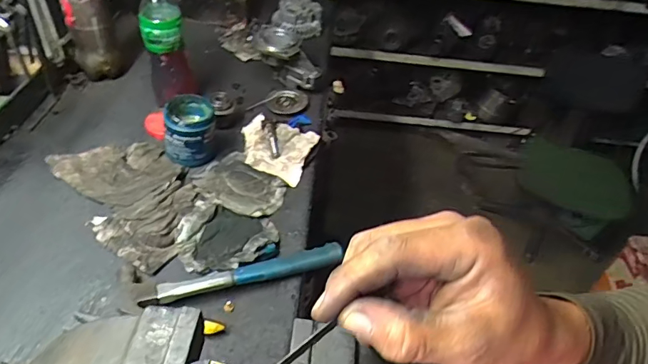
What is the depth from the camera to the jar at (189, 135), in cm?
86.8
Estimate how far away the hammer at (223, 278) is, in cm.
70.6
